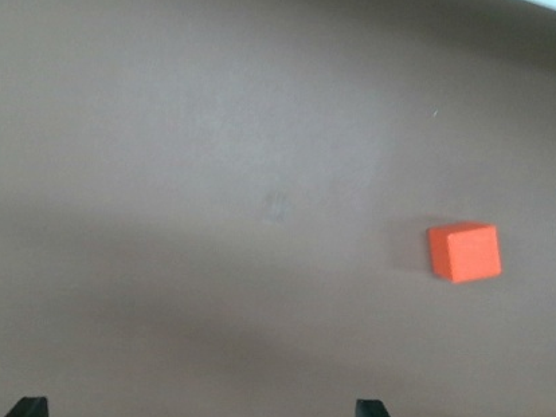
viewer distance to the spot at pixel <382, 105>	54.9 centimeters
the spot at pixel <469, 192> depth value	56.7 centimeters
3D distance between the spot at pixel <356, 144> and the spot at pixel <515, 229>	19.6 centimeters
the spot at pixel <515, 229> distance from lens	57.6 centimeters
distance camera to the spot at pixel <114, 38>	50.9 centimeters
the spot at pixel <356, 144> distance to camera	54.8 centimeters
